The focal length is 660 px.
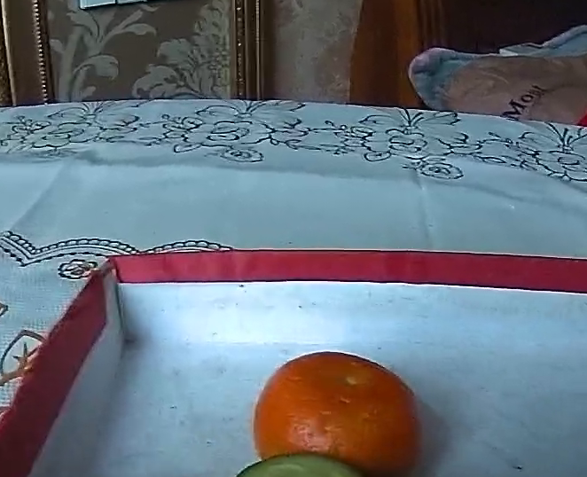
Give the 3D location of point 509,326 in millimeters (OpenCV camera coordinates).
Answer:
(78, 30, 230)

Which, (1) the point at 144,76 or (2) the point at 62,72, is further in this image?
(1) the point at 144,76

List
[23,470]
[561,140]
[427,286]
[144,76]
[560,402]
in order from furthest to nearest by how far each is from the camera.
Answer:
[144,76] → [561,140] → [427,286] → [560,402] → [23,470]

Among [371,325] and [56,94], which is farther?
[56,94]

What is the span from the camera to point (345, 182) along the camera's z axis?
1.236 feet

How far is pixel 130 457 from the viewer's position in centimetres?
18.0

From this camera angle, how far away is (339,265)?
0.738 feet

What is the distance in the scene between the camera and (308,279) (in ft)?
0.73

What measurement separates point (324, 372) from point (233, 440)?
0.133 feet

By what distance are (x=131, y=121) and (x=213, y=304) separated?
0.30 meters

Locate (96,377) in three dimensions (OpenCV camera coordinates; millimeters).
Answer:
(-61, 42, 197)

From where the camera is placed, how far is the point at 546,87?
0.98m

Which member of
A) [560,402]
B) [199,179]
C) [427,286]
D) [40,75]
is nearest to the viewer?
[560,402]

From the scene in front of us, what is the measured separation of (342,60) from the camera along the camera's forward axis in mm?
1180

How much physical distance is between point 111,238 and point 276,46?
831 millimetres

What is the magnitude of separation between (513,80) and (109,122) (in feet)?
2.37

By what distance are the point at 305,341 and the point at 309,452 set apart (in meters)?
0.08

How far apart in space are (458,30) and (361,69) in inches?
7.52

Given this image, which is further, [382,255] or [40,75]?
[40,75]

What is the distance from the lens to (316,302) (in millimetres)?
226

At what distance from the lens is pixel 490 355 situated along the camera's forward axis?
8.96 inches

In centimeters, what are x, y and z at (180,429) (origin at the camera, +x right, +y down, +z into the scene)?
(-3.4, 5.7, 19.2)

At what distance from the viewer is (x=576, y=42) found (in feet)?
4.39
